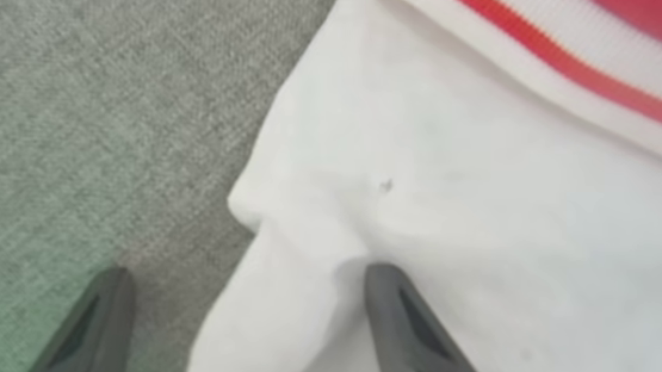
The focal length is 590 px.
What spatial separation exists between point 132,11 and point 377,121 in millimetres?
55

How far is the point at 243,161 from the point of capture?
0.12 m

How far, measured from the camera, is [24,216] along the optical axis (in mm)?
106

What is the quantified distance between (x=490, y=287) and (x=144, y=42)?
0.272ft

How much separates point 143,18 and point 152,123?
0.02m

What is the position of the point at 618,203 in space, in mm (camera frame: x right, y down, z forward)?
(51, 3, 112)

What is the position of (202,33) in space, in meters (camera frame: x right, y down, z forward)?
(-0.027, -0.031, 0.120)

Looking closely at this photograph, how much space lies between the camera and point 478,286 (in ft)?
0.37

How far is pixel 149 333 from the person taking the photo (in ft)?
0.35

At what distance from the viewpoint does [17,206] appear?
10.6cm

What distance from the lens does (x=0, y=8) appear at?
114 millimetres

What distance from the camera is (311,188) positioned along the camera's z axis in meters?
0.11

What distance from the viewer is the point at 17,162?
108mm

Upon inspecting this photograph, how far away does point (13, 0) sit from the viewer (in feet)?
0.38

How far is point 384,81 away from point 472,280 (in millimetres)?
41

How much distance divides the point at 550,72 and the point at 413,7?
0.03 m

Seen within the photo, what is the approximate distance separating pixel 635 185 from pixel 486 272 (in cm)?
3.1

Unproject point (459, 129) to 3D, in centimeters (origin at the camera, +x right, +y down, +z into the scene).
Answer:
(2.4, -1.1, 11.6)
